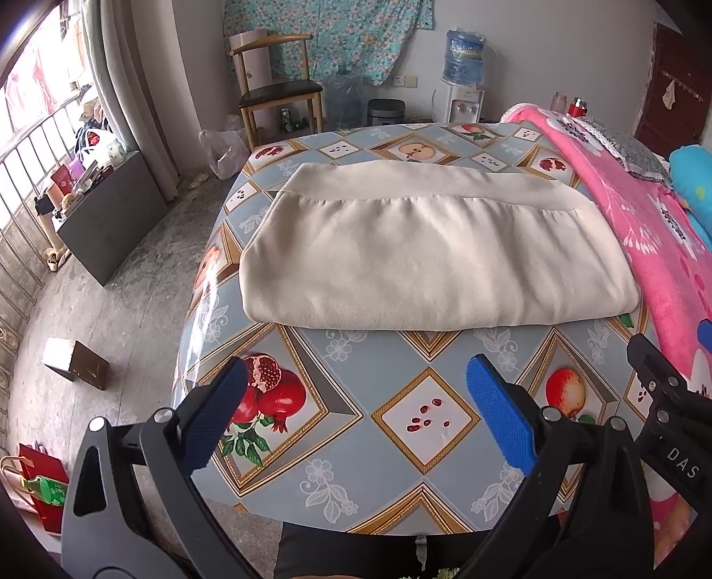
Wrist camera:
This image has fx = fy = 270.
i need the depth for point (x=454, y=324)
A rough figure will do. The camera is separated from point (x=454, y=324) by 229 millimeters.
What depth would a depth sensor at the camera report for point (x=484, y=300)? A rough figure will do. From the viewpoint of this photo, point (x=484, y=300) is 224 millimeters away.
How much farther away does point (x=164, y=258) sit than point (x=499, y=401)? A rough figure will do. Seen from the camera, point (x=164, y=258) lies further off than point (x=499, y=401) by about 901 millimeters.
